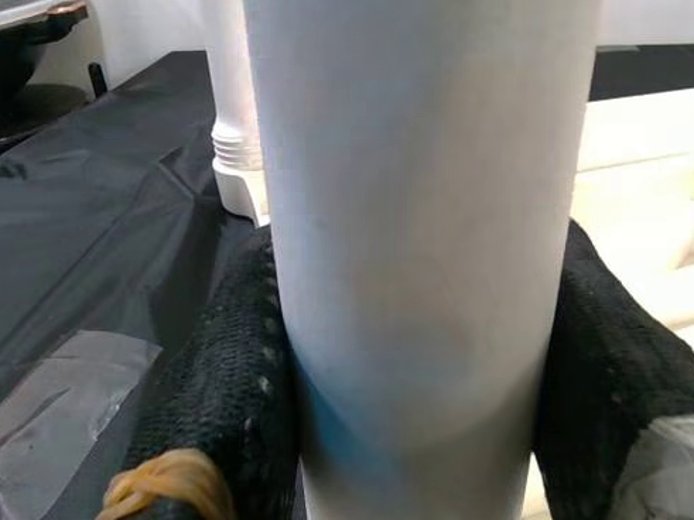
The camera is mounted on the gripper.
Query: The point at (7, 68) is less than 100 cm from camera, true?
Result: yes
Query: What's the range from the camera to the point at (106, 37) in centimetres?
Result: 82.8 cm
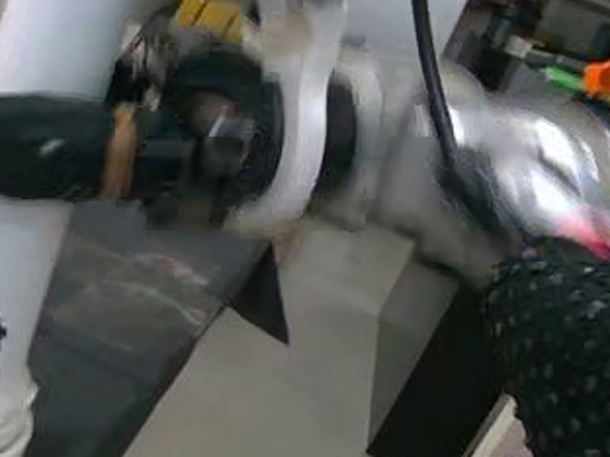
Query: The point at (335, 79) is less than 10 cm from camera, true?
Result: no
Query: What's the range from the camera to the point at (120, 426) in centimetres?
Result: 39.4 cm
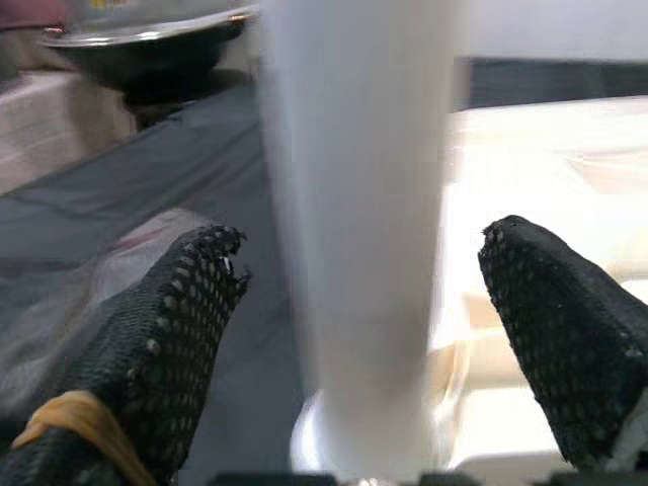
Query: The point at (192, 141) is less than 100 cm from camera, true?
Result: yes
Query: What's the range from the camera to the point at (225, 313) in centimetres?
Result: 8.7 cm
